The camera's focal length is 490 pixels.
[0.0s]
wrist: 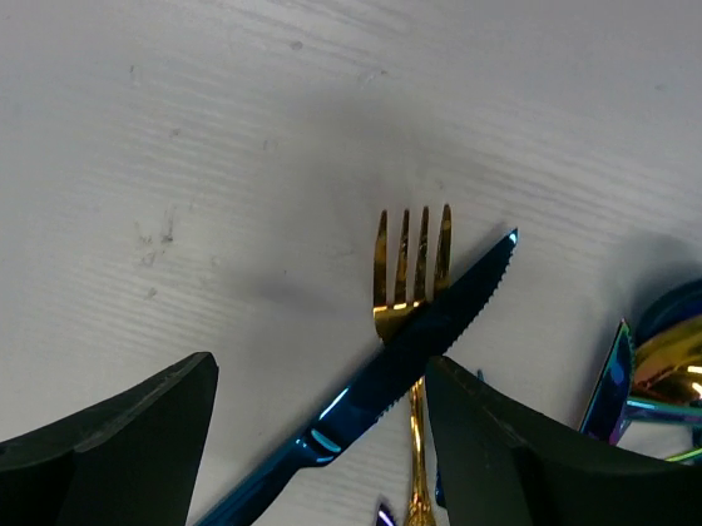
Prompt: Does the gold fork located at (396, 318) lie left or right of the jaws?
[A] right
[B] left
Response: A

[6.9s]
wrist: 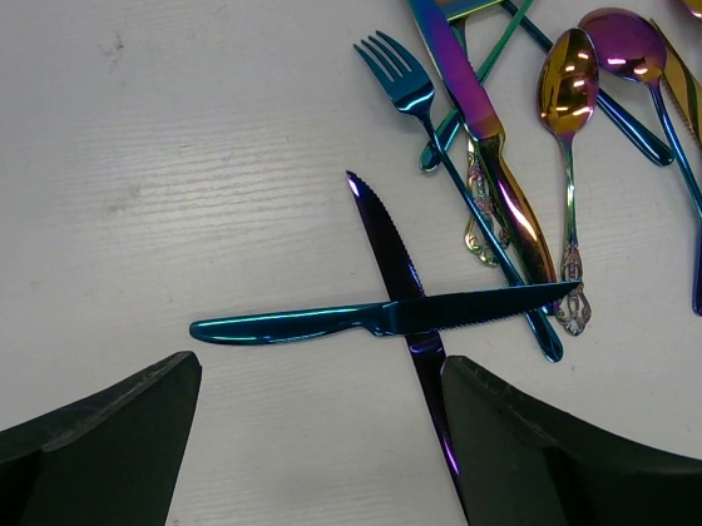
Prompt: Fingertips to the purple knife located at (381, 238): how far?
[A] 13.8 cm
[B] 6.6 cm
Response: A

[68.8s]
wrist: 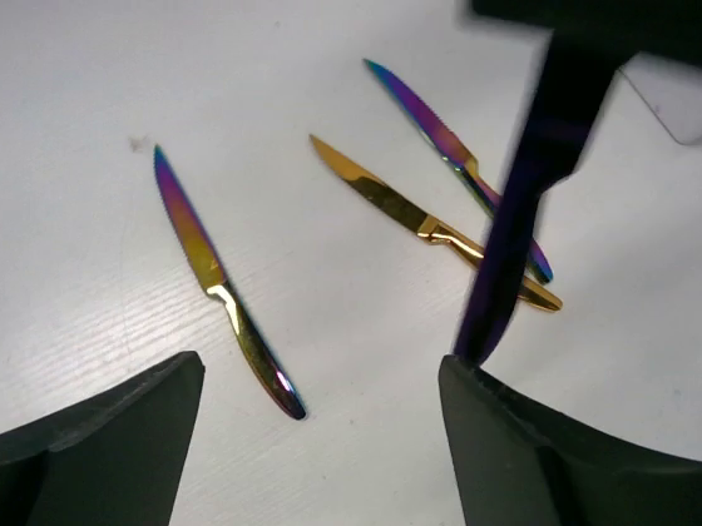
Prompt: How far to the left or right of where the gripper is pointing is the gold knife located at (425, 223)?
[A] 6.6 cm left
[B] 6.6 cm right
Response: B

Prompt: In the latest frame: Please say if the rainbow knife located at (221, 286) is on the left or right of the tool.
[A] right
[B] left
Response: B

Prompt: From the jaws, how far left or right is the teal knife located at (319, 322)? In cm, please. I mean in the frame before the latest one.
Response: 0.6 cm left.

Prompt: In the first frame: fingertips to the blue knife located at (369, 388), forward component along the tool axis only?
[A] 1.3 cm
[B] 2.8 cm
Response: A

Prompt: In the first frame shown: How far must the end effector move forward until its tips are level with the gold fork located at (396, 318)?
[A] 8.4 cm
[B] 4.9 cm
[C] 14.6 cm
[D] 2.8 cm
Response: D

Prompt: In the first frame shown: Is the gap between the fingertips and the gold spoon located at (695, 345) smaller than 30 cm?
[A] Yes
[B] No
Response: A

